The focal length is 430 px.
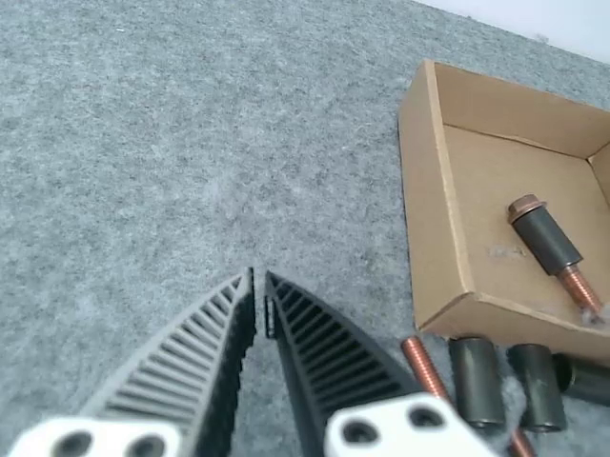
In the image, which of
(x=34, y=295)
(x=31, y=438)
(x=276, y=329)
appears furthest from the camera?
(x=34, y=295)

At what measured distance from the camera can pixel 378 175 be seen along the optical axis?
276 millimetres

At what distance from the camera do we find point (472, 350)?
0.659ft

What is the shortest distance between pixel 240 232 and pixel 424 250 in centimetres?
9.6

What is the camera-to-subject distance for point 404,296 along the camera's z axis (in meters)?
0.23

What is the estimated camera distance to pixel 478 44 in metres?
0.41

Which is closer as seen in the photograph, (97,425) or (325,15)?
(97,425)

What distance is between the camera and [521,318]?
18.7cm

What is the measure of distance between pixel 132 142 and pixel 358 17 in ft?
0.80

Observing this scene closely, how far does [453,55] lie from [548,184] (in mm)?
147

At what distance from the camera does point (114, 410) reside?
0.08 meters

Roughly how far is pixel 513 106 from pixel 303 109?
0.511 ft

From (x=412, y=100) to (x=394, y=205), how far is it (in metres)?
0.08

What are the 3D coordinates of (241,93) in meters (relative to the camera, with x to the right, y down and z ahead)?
(-0.041, -0.087, 0.281)

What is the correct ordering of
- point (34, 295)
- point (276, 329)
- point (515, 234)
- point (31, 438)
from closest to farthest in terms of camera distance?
point (31, 438), point (276, 329), point (34, 295), point (515, 234)

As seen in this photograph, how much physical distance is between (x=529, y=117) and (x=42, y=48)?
1.115 ft

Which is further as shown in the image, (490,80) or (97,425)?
(490,80)

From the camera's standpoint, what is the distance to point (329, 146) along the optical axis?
281mm

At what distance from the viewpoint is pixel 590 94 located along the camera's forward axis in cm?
40.8

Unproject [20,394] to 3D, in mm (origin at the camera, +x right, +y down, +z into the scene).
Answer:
(-107, 63, 162)

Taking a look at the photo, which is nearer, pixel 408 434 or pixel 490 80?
pixel 408 434

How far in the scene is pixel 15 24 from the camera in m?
0.27

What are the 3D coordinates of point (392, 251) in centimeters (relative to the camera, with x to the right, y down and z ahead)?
(5.0, 1.4, 24.2)
